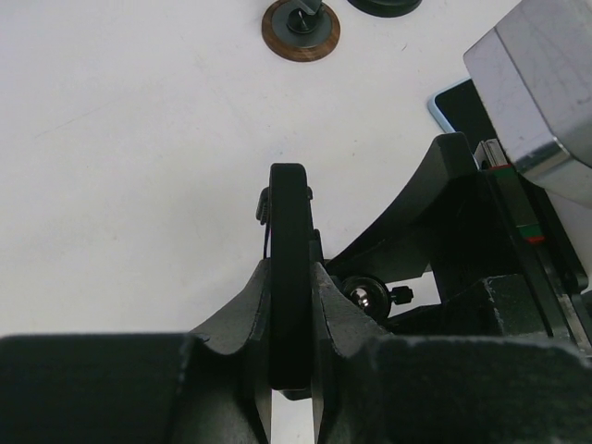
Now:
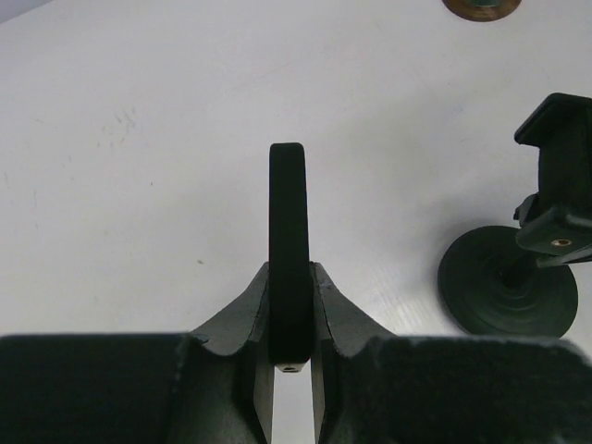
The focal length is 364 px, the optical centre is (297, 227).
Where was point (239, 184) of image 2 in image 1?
[39, 250]
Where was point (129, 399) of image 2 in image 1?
on the gripper
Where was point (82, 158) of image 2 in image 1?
out of view
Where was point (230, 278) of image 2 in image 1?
hidden
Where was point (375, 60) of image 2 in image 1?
[194, 102]
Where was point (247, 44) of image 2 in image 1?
[50, 85]
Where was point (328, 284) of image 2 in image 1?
on the gripper
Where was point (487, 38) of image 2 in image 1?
[306, 79]
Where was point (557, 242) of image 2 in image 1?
moved
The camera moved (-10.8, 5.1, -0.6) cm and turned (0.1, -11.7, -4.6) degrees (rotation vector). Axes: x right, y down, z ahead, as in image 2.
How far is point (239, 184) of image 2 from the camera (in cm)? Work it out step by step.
Same point in image 1: (39, 250)
Lens distortion: small
Corrected for the turn = (39, 250) rotated by (-0.1, 11.7, 4.6) degrees = (137, 232)
Shift in x = 137 - 239 = -102 px
Pixels from centre = 137 - 297 = -160 px
Depth = (focal length × move right - pixels from centre × move ahead) / shift = (364 × (-10.8) - (-160) × (-0.6)) / (-102) = (-3931.2 - 96) / (-102) = -4027.2 / (-102) = 39.5 cm
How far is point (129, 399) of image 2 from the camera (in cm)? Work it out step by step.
Same point in image 1: it moves with the camera, so can't triangulate
Estimated depth ≈ 3.0 cm
